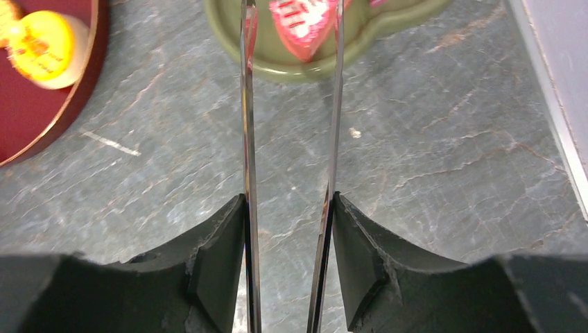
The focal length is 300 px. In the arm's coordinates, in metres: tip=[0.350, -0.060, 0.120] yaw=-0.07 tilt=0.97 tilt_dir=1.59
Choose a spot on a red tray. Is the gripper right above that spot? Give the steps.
Red tray: pixel (39, 111)
Where the gripper would land: (306, 197)
Offset right in the image ≈ -0.262 m
Offset up in the image ≈ 0.083 m
Image right, in the arm's axes = (cos(yaw), sin(yaw)) = (cos(-0.07), sin(-0.07)) = (0.998, -0.070)
Image up, in the arm's axes = (-sin(yaw), cos(yaw)) = (0.070, 0.998)
Move = offset right * image right + offset up * image up = -0.262 * (0.998, -0.070) + 0.083 * (0.070, 0.998) = (-0.256, 0.101) m
New position = tip + move = (0.350, -0.060) + (-0.256, 0.101) = (0.094, 0.041) m
Length of the move = sqrt((-0.256)^2 + 0.101^2) = 0.275 m
Lined up (within 0.02 m)? 0.275 >= 0.02, so no
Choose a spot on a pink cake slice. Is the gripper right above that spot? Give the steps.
Pink cake slice: pixel (305, 17)
Where the gripper would land: (306, 197)
Offset right in the image ≈ 0.004 m
Offset up in the image ≈ 0.136 m
Image right, in the arm's axes = (cos(yaw), sin(yaw)) = (cos(-0.07), sin(-0.07)) = (0.998, -0.070)
Image up, in the arm's axes = (-sin(yaw), cos(yaw)) = (0.070, 0.998)
Move = offset right * image right + offset up * image up = 0.004 * (0.998, -0.070) + 0.136 * (0.070, 0.998) = (0.014, 0.135) m
New position = tip + move = (0.350, -0.060) + (0.014, 0.135) = (0.364, 0.075) m
Length of the move = sqrt(0.014^2 + 0.135^2) = 0.136 m
Lined up (within 0.02 m)? 0.136 >= 0.02, so no
